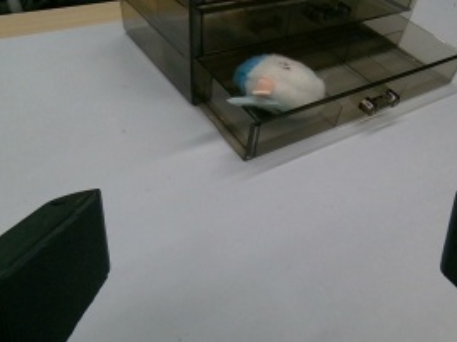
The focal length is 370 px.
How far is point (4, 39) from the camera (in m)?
0.304
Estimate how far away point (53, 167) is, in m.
0.215
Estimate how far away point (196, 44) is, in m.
0.235
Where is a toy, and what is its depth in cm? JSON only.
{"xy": [279, 80], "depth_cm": 22.5}
